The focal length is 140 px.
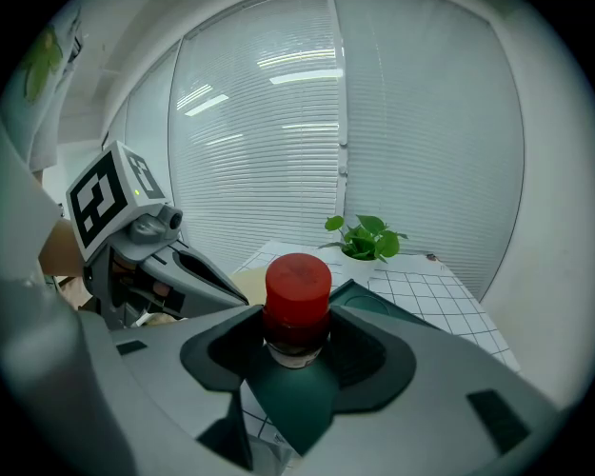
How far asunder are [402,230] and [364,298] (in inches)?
17.63

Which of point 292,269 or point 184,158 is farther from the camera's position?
point 184,158

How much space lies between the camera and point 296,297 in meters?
0.070

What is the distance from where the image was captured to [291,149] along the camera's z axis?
542 mm

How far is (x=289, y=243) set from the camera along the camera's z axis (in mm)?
685

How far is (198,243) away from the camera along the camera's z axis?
917 mm

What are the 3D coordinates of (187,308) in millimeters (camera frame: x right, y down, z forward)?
(-92, 59, 95)

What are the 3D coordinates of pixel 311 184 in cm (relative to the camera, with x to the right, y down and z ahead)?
(5.9, -22.3, 57.3)

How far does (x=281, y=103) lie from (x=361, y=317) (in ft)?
2.434

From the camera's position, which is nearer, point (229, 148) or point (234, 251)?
point (229, 148)

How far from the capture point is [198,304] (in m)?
0.099

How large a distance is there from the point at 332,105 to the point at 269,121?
0.884ft

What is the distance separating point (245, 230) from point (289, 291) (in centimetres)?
74.1

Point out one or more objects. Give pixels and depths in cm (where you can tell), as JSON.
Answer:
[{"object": "red cap", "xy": [298, 307], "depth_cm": 7.1}, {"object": "box", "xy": [371, 313]}]

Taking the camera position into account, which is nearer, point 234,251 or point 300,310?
point 300,310

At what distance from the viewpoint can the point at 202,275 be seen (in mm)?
146

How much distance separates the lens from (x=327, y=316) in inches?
3.63

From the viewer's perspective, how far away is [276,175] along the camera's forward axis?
0.599 m
